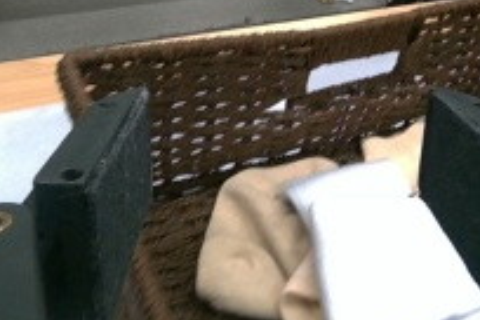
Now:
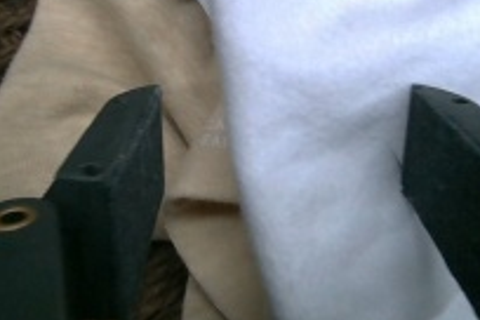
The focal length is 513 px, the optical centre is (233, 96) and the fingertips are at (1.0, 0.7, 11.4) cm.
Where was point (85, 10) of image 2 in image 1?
[239, 212]
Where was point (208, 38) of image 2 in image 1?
[302, 229]
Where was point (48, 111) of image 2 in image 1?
[225, 254]
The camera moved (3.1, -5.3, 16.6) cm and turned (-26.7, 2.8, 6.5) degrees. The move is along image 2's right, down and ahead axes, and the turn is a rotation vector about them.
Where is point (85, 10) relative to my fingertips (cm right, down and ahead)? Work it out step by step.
Match in image 1: (239, 212)
Lens distortion: small
Corrected for the turn = (239, 212) rotated by (26.7, -2.8, -6.5) degrees = (213, -31)
Parallax in x = 213 - 85 = 128 px
Pixels from centre = 213 - 233 = -20 px
Depth = (focal length * move right - pixels from centre * move ahead) / parallax = (513 * 3.1 - (-20) * 16.6) / 128 = (1590.3 - (-332)) / 128 = 1922.3 / 128 = 15.0 cm
Right of the camera = (x - centre x) * depth / focal length = (85 - 233) * 15.0 / 513 = -4.3 cm
Down from the camera = (y - centre y) * depth / focal length = (10 - 96) * 15.0 / 513 = -2.5 cm
From the fingertips = (right, down, depth) - fingertips = (-4.3, -2.5, 15.0) - (1.0, 0.7, 11.4) = (-5.3, -3.2, 3.6) cm
Between the fingers? no
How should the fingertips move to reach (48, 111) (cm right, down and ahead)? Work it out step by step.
Match in image 1: (225, 254)
Lens distortion: small
Corrected for the turn = (225, 254) rotated by (26.7, -2.8, -6.5) degrees = (204, 11)
Parallax in x = 204 - 48 = 156 px
Pixels from centre = 204 - 233 = -29 px
Depth = (focal length * move right - pixels from centre * move ahead) / parallax = (513 * 3.1 - (-29) * 16.6) / 156 = (1590.3 - (-481.4)) / 156 = 2071.7 / 156 = 13.3 cm
Right of the camera = (x - centre x) * depth / focal length = (48 - 233) * 13.3 / 513 = -4.8 cm
Down from the camera = (y - centre y) * depth / focal length = (111 - 96) * 13.3 / 513 = 0.4 cm
From the fingertips = (right, down, depth) - fingertips = (-4.8, 0.4, 13.3) - (1.0, 0.7, 11.4) = (-5.8, -0.3, 1.9) cm
Between the fingers? no
